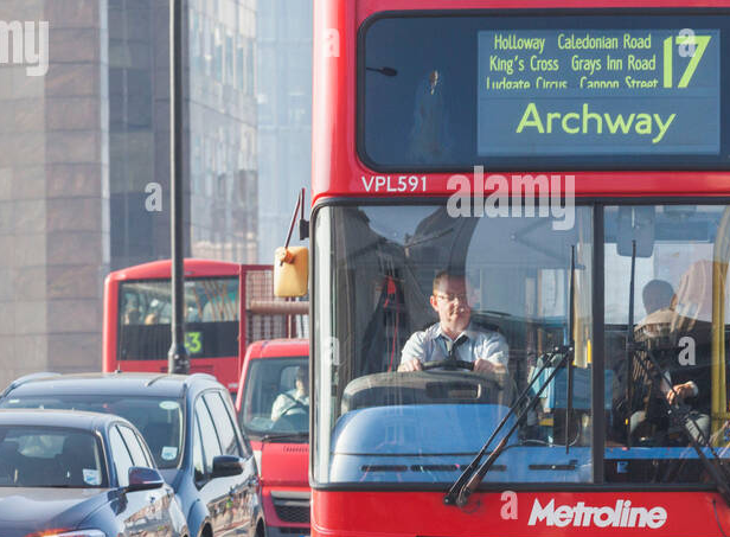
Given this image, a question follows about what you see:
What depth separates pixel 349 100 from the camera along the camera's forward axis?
35.4ft

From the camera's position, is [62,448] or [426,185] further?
[62,448]

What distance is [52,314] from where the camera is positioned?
231 feet

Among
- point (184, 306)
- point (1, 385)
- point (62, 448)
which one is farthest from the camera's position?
point (1, 385)

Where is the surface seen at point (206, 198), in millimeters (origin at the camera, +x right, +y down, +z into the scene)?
(-4741, -2100, 76823)

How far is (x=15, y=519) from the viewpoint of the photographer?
14.8 metres

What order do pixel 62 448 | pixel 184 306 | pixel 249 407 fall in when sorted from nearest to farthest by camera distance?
pixel 62 448 < pixel 249 407 < pixel 184 306

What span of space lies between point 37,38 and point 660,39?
62216mm

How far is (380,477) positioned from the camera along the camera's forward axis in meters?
10.6

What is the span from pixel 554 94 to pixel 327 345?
142 cm

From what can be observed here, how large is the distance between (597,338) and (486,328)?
1.54ft

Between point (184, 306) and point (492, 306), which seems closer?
point (492, 306)

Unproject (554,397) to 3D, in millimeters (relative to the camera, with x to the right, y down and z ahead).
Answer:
(785, 537, 10562)

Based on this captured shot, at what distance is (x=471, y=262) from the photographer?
1061cm

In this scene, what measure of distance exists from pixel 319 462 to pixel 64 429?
5.65 meters

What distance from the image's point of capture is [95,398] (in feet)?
61.9

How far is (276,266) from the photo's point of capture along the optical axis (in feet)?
36.6

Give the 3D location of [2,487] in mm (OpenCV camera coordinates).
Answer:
(-2207, 1339, 15707)

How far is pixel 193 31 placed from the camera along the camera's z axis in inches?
3022

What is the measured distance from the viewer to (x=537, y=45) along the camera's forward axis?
10.7 metres

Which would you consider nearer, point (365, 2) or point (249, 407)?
point (365, 2)

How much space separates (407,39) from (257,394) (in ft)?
46.3

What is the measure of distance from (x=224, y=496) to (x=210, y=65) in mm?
59567
